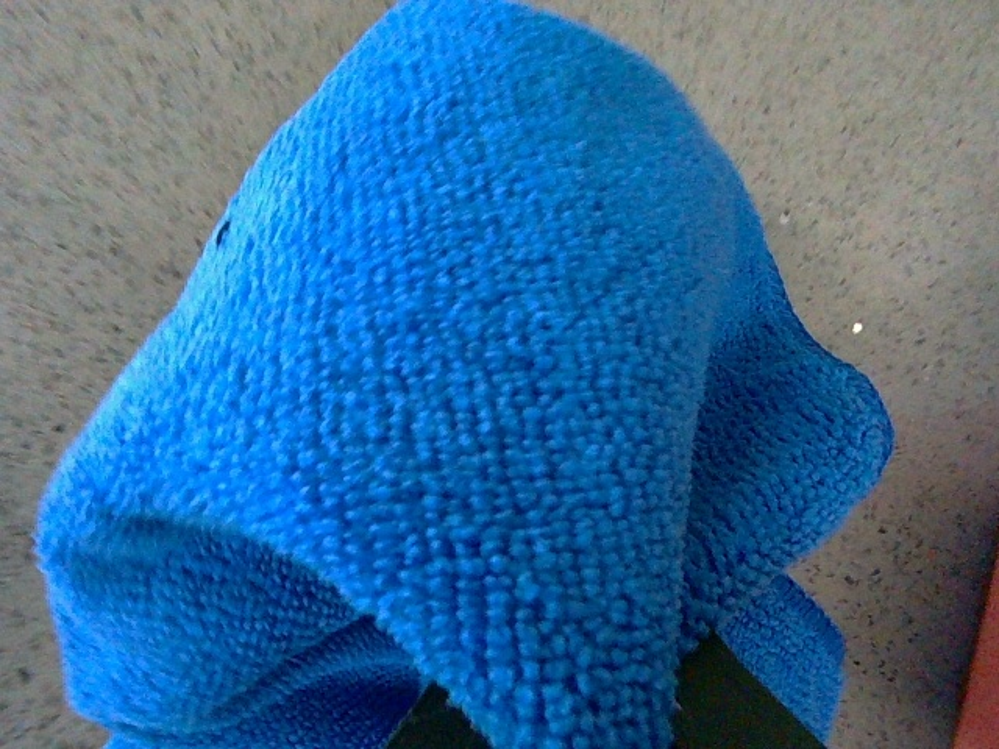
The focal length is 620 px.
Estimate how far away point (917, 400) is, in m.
0.230
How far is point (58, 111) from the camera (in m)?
0.213
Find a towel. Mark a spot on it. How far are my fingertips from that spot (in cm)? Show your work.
Where the fingertips would meet: pixel (549, 521), depth ≈ 10.0 cm
Towel: pixel (469, 390), depth ≈ 6.2 cm
Ahead = object depth - fingertip depth = 6.2 - 10.0 = -3.8 cm
Right of the fingertips ≈ -1.1 cm
Down from the fingertips ≈ -2.2 cm
Total distance = √(ahead² + right² + down²) = √((-3.8)² + (-1.1)² + (-2.2)²) = 4.5 cm
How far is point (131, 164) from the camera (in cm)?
21.2
